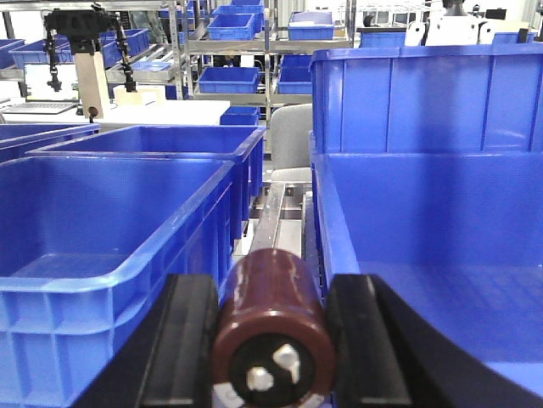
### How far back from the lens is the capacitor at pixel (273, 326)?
9.8 cm.

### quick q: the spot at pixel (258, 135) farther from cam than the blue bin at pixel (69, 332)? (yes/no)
Yes.

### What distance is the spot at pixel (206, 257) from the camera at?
50.2 cm.

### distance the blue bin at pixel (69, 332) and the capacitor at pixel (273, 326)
18.6 cm.

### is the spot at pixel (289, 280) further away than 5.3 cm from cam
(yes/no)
Yes.

